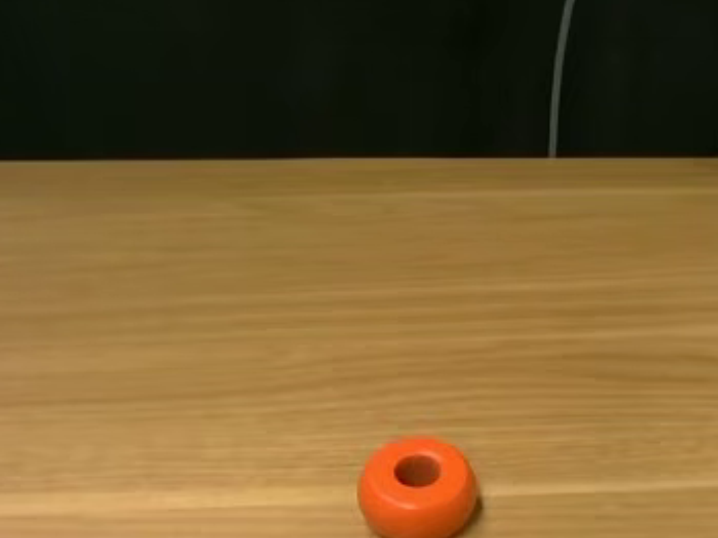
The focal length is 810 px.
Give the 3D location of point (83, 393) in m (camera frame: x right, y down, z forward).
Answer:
(-0.123, 0.056, 0.379)

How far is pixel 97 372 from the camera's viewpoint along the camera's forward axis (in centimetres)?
39.1

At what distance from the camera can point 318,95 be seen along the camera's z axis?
2.276 ft

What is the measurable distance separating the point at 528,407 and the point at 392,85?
0.402 m

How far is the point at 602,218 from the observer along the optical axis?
514 millimetres

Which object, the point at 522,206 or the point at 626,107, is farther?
the point at 626,107

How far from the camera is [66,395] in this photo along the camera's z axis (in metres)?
0.378

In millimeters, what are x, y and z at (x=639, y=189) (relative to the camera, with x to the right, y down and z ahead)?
(198, -57, 552)

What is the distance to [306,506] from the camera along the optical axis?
30.6 cm

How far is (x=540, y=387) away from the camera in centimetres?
36.2

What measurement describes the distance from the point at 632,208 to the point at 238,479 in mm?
332

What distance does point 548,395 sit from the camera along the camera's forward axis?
355 millimetres

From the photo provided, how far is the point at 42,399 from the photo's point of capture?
1.233 feet

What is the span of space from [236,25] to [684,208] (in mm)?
381

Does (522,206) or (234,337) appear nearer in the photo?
(234,337)

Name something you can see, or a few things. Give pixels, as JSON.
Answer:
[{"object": "orange ring", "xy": [419, 520]}]

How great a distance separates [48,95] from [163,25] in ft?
0.389

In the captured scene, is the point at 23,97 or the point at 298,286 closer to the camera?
the point at 298,286
